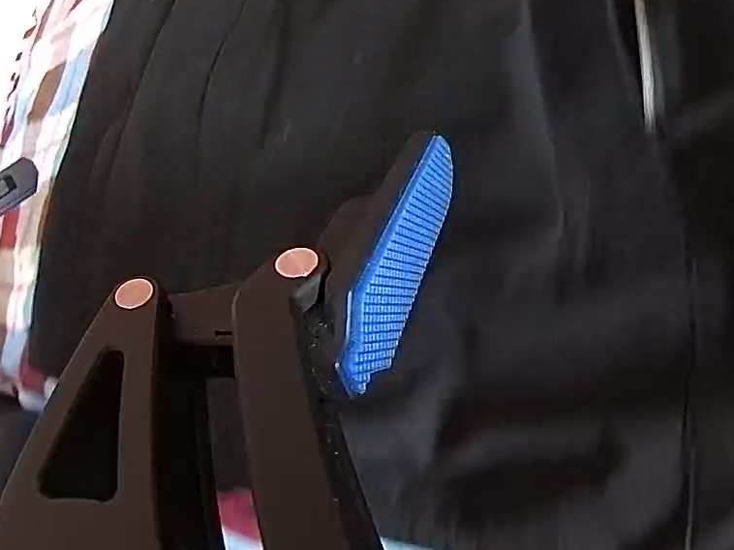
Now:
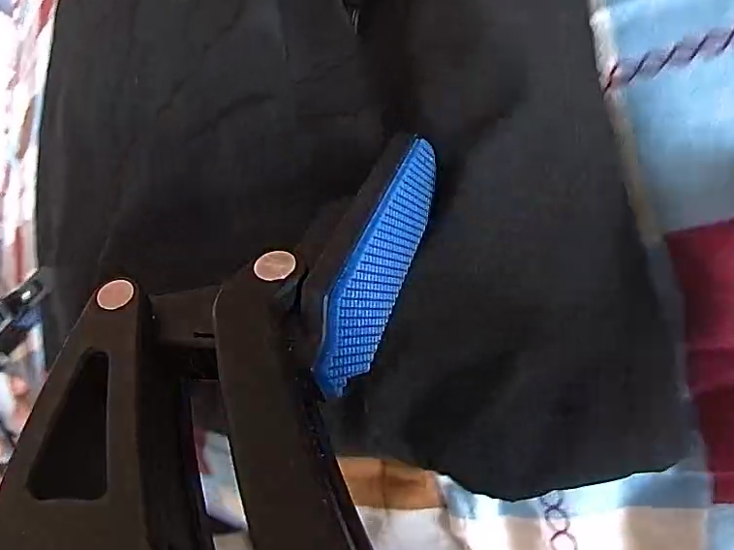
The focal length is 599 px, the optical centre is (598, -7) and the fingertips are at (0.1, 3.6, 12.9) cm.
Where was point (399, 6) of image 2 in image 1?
out of view
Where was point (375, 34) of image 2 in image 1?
[699, 179]
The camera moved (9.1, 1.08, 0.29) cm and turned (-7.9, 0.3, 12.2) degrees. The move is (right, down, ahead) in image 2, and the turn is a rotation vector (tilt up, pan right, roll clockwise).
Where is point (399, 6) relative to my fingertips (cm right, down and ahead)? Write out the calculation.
In image 1: out of view, so can't triangulate
Depth ≈ 14.6 cm
Right of the camera ≈ -5.1 cm
Down from the camera ≈ 0.3 cm
From the fingertips = (right, down, depth) - fingertips = (-5.1, 0.3, 14.6) - (0.1, 3.6, 12.9) = (-5.2, -3.3, 1.7) cm
Between the fingers? no
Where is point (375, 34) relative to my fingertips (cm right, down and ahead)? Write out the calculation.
In image 1: (699, 179)
Lens distortion: small
Without the rotation = (699, 179) rotated by (7.9, -0.3, -12.2) degrees = (720, 68)
Parallax in x = 720 - 375 = 345 px
Pixels from centre = 720 - 598 = 122 px
Depth = (focal length * move right - pixels from centre * move ahead) / parallax = (599 * 9.1 - 122 * 0.29) / 345 = (5450.9 - 35.38) / 345 = 5415.52 / 345 = 15.7 cm
Right of the camera ≈ -6.2 cm
Down from the camera ≈ 1.1 cm
From the fingertips = (right, down, depth) - fingertips = (-6.2, 1.1, 15.7) - (0.1, 3.6, 12.9) = (-6.3, -2.5, 2.8) cm
Between the fingers? no
